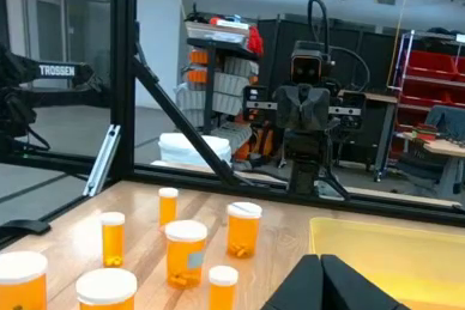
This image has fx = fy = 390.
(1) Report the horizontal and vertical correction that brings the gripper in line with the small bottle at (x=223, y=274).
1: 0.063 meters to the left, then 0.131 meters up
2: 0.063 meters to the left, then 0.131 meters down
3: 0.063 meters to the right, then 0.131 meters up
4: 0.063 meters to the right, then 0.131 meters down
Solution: 2
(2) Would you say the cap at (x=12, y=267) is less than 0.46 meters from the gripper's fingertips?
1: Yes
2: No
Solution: 1
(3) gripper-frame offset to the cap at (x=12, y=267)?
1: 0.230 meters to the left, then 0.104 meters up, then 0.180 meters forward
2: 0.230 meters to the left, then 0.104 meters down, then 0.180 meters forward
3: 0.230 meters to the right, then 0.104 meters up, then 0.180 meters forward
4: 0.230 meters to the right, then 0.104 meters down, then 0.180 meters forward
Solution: 2
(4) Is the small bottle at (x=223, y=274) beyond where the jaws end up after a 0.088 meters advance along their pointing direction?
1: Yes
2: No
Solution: 1
